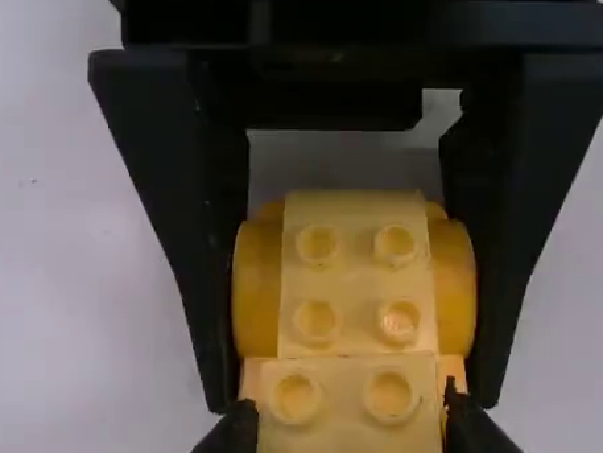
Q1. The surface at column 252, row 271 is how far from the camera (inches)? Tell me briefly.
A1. The surface at column 252, row 271 has a depth from the camera of 4.1 in.

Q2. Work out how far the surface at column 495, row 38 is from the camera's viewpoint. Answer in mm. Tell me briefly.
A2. The surface at column 495, row 38 sits 89 mm from the camera.

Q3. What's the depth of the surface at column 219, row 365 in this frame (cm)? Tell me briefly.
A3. In camera coordinates, the surface at column 219, row 365 has a depth of 11.0 cm.

